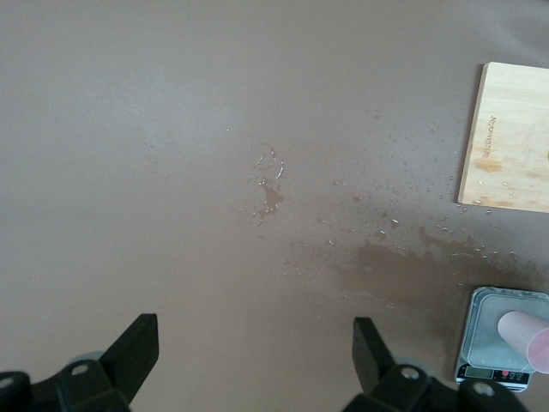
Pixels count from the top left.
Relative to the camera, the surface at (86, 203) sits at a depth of 22.9 in.
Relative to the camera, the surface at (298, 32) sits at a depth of 21.6 in.
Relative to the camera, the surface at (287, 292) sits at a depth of 24.3 in.
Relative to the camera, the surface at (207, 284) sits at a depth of 24.0 in.
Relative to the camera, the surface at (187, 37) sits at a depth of 21.4 in.
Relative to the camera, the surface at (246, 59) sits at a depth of 21.7 in.
